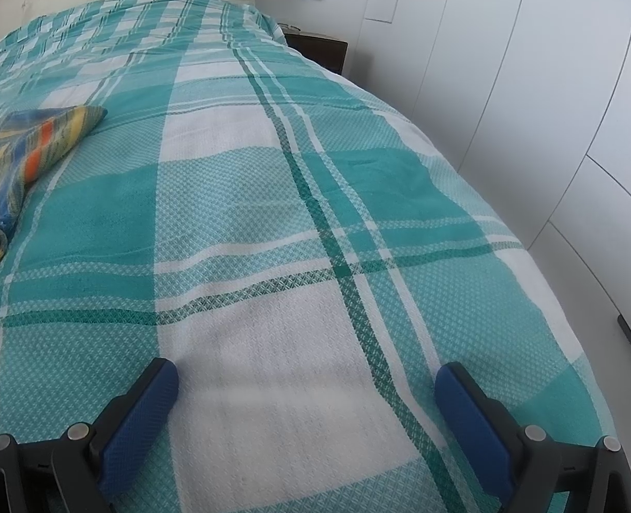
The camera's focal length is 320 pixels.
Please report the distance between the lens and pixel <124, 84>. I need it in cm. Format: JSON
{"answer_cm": 27.2}

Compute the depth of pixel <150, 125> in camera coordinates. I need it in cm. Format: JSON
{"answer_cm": 19.7}

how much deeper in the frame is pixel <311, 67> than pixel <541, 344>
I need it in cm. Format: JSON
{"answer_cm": 26.0}

